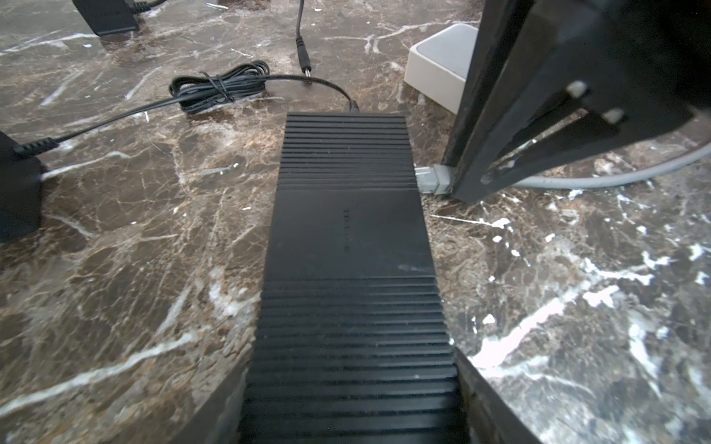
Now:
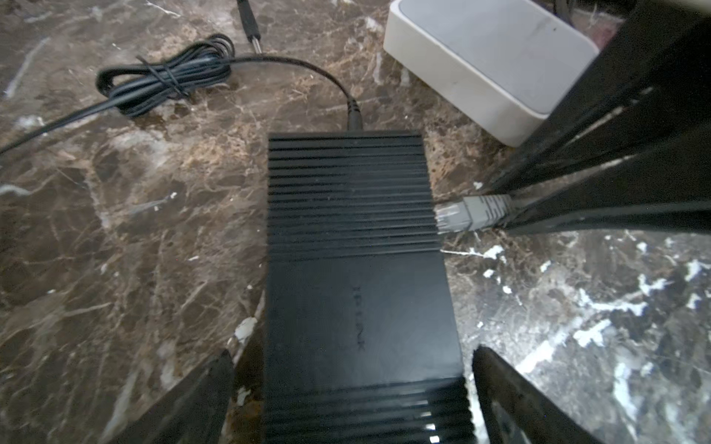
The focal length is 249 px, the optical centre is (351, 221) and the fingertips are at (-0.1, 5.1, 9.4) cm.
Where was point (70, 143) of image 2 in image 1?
[164, 128]
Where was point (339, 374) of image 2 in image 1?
[326, 268]
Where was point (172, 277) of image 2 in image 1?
[227, 220]
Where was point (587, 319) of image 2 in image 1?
[595, 283]
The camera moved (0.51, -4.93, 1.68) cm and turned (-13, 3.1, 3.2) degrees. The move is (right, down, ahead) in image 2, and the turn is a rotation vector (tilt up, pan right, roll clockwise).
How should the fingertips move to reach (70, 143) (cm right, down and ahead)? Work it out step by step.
In image 1: (164, 128)
Lens distortion: small
With the camera's turn undone = (164, 128) rotated by (13, -3.1, -3.2) degrees = (110, 63)
Parallax in y = 63 − 143 = -80 px
Pixels from centre = 63 − 221 = -158 px
Depth = (focal length × move down − pixels from centre × move ahead) ÷ parallax = (249 × (-4.93) − (-158) × 1.68) ÷ (-80) = (-1227.57 − (-265.44)) ÷ (-80) = -962.13 ÷ (-80) = 12.0 cm
Right of the camera ≈ -13.6 cm
Down from the camera ≈ -3.6 cm
Offset = (right, down, depth) − fingertips = (-13.6, -3.6, 12.0) − (-0.1, 5.1, 9.4) = (-13.5, -8.7, 2.6) cm
Between the fingers? no
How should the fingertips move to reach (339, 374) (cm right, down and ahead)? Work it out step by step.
In image 1: (326, 268)
Lens distortion: small
With the camera's turn undone = (326, 268) rotated by (13, -3.1, -3.2) degrees = (314, 213)
Parallax in y = 213 − 374 = -161 px
Pixels from centre = 213 − 221 = -8 px
Depth = (focal length × move down − pixels from centre × move ahead) ÷ parallax = (249 × (-4.93) − (-8) × 1.68) ÷ (-161) = (-1227.57 − (-13.44)) ÷ (-161) = -1214.13 ÷ (-161) = 7.5 cm
Right of the camera ≈ -0.4 cm
Down from the camera ≈ 4.4 cm
Offset = (right, down, depth) − fingertips = (-0.4, 4.4, 7.5) − (-0.1, 5.1, 9.4) = (-0.3, -0.7, -1.9) cm
Between the fingers? maybe
